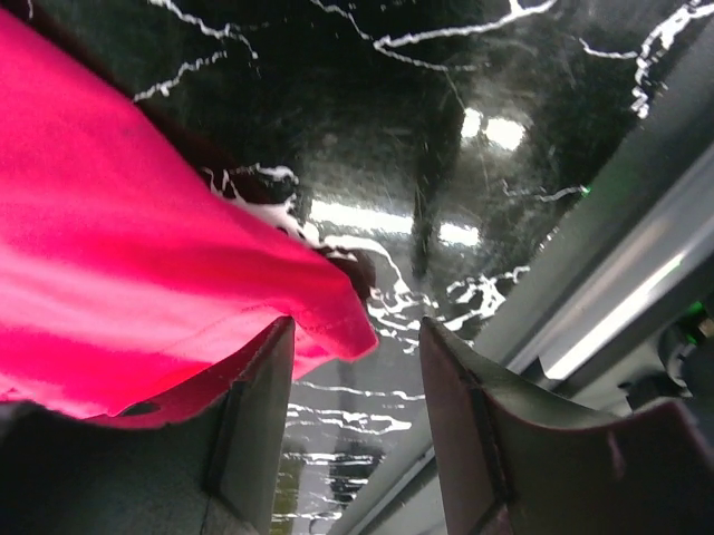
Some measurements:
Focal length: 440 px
How far forward until the jaws are level with the magenta cloth @ (137, 279)? (in mm) Digits only.

7

distance left right from fingers to the magenta cloth @ (137, 279)? (in mm)

left: 70

